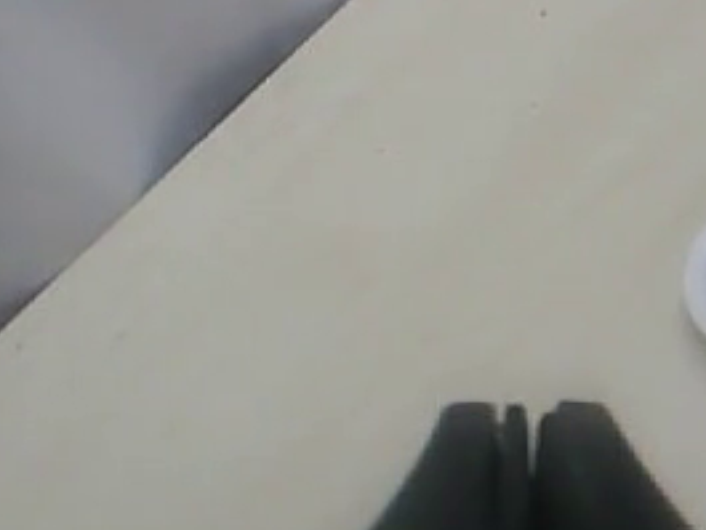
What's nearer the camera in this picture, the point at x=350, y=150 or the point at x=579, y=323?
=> point at x=579, y=323
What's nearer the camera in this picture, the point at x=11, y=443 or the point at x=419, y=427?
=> point at x=419, y=427
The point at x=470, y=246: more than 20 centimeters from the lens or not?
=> Yes.
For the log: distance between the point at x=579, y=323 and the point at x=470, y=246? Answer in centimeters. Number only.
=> 5.4
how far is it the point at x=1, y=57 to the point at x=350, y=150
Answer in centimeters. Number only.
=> 12.3
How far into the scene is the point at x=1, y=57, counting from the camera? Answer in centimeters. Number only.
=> 46.7
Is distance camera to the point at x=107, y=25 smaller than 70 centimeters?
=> Yes.
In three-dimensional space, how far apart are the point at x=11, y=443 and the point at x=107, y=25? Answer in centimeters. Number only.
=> 15.0
